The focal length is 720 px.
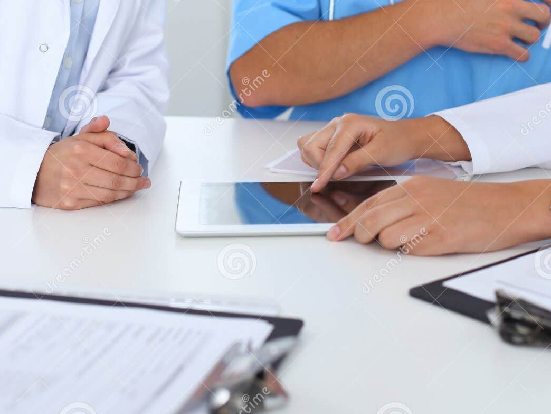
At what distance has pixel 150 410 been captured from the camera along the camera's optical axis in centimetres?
48

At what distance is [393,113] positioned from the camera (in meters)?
1.57

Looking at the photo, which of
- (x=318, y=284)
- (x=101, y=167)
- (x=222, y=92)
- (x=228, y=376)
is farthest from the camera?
(x=222, y=92)

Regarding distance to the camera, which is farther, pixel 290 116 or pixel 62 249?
pixel 290 116

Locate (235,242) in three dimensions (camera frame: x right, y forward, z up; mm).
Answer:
(-47, 854, -42)

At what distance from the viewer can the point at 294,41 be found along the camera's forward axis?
58.8 inches

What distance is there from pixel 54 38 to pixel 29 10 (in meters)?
0.05

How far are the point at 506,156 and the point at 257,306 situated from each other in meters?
0.58

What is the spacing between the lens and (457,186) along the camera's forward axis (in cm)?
85

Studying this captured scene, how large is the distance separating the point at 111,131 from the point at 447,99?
78 cm

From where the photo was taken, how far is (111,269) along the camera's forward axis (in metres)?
0.77

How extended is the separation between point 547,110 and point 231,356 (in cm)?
78

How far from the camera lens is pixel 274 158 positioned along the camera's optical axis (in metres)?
1.23

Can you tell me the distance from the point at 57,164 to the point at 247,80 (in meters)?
0.64

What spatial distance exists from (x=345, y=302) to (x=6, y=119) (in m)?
0.62

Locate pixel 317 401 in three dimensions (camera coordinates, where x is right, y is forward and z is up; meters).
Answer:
(0.03, 0.51, -0.14)

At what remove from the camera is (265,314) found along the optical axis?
631 mm

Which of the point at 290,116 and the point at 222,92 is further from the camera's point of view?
the point at 222,92

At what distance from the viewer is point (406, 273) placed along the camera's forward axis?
0.74 m

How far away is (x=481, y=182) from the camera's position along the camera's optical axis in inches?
34.7

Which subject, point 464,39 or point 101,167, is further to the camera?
point 464,39

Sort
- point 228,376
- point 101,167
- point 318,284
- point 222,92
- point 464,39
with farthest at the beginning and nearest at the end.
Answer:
1. point 222,92
2. point 464,39
3. point 101,167
4. point 318,284
5. point 228,376

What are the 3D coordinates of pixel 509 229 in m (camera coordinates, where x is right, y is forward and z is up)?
(0.27, 0.80, -0.03)
